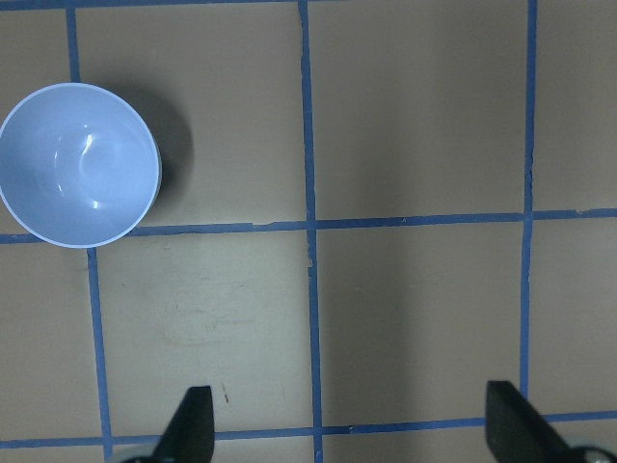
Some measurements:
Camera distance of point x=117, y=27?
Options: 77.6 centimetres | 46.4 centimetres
46.4 centimetres
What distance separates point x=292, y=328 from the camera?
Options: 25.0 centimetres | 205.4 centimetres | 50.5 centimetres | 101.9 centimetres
50.5 centimetres
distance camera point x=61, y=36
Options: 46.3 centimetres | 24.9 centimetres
46.3 centimetres
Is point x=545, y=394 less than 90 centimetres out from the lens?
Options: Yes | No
Yes
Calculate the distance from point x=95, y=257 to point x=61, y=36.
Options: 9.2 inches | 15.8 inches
9.2 inches
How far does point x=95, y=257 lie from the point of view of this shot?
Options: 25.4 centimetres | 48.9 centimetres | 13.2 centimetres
48.9 centimetres
